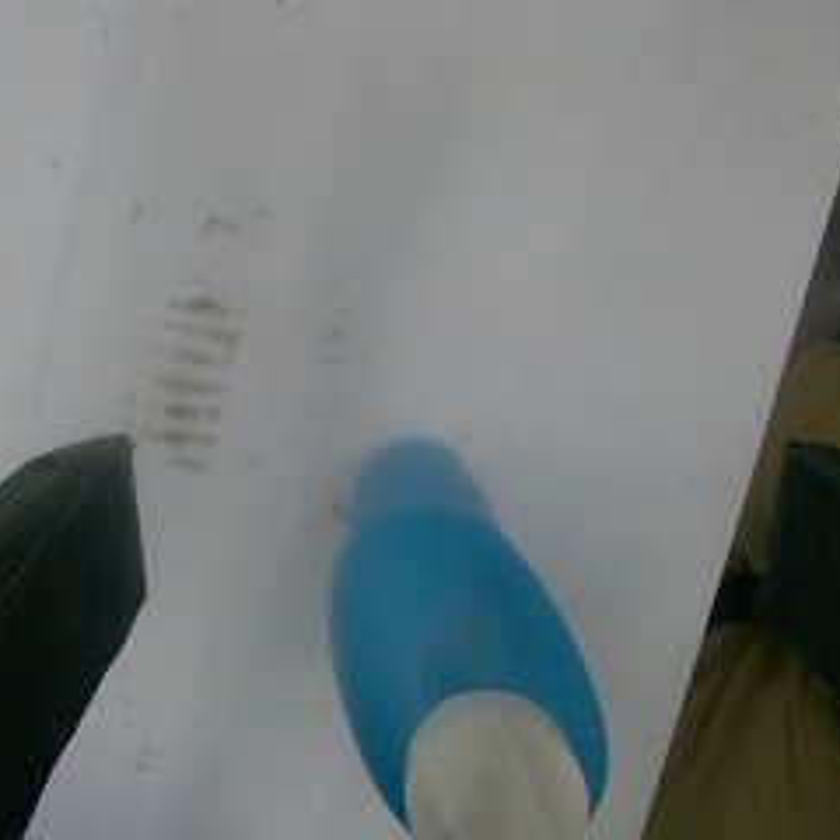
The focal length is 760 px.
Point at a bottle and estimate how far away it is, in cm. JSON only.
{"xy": [463, 680], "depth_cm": 15.1}
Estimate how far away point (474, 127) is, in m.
0.31
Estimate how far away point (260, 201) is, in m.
0.31
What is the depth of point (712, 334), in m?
0.31
